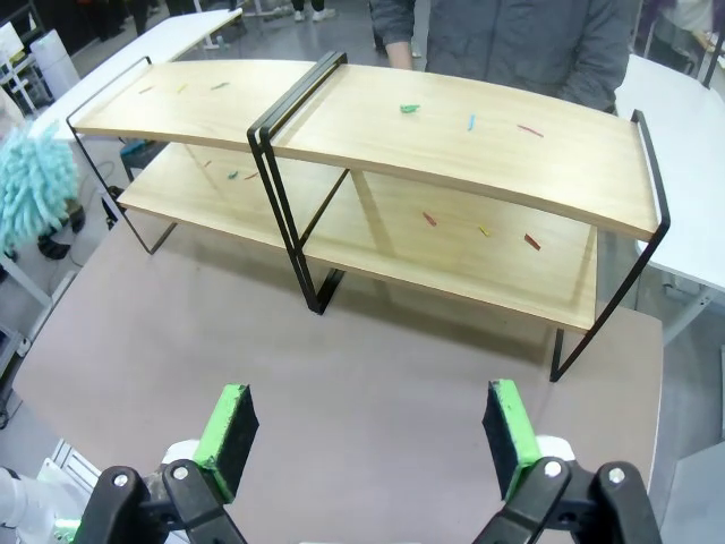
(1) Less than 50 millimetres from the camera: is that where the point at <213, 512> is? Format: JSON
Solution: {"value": false}
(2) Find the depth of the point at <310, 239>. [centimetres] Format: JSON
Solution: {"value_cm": 56.2}
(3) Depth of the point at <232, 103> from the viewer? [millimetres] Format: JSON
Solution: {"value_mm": 469}
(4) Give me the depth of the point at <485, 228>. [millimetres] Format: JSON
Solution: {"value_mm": 547}
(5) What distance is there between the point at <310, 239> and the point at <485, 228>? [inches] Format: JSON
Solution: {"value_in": 9.5}
